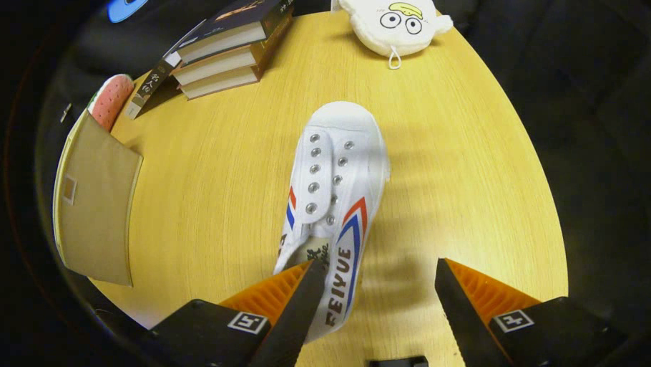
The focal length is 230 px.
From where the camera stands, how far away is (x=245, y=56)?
0.30 m

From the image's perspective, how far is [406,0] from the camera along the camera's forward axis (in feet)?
0.74

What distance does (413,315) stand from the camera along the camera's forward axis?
168 mm

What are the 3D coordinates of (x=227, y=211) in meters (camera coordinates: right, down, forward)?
(-0.118, 0.037, 0.260)

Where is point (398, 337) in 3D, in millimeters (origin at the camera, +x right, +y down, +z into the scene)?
(54, 162, 162)

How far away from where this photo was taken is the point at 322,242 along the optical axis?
6.95 inches

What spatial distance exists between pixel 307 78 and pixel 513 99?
0.71 metres

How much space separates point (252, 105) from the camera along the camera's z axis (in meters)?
0.33

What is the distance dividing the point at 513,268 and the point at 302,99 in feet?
1.13

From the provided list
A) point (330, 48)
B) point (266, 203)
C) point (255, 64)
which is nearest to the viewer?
point (266, 203)

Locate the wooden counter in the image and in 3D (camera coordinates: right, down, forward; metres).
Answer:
(476, 180), at (0.153, -0.003, 0.204)

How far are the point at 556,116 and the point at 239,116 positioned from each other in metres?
0.78

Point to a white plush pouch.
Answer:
(395, 18)

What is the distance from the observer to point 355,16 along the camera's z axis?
0.862 ft

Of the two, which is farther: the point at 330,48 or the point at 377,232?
the point at 330,48

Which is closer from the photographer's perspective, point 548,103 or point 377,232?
point 377,232

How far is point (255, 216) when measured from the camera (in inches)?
9.76

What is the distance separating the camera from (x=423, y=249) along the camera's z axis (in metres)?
0.19

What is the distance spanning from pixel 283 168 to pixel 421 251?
176 mm
